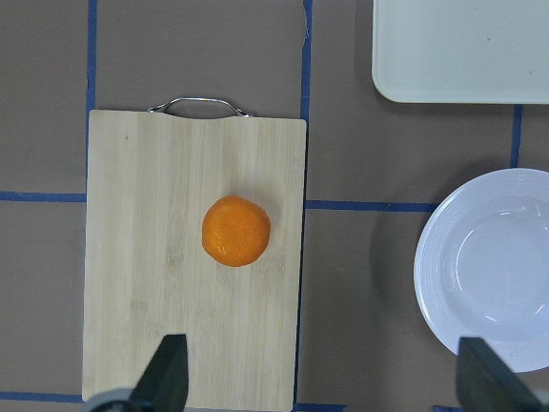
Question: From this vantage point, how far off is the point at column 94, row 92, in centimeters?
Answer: 49.6 centimeters or so.

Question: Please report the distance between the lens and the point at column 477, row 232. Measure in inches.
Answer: The depth is 19.5 inches.

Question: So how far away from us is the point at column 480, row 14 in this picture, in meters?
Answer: 0.486 meters.

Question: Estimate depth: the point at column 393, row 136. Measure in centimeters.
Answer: The point at column 393, row 136 sits about 49.8 centimeters away.

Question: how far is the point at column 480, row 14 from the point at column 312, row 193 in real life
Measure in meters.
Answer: I'd say 0.272 meters.

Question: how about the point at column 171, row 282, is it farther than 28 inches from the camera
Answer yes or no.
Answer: no

